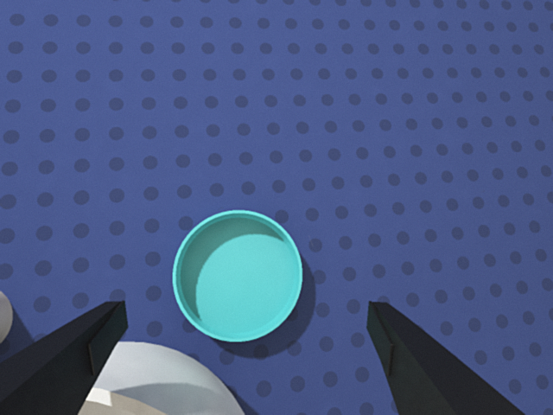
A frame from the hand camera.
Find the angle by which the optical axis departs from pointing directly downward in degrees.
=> 13
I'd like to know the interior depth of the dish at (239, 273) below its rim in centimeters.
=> 1.9
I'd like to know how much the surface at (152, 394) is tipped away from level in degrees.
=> 90
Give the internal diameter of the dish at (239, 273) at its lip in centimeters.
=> 8.2
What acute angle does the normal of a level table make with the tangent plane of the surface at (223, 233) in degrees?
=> 90
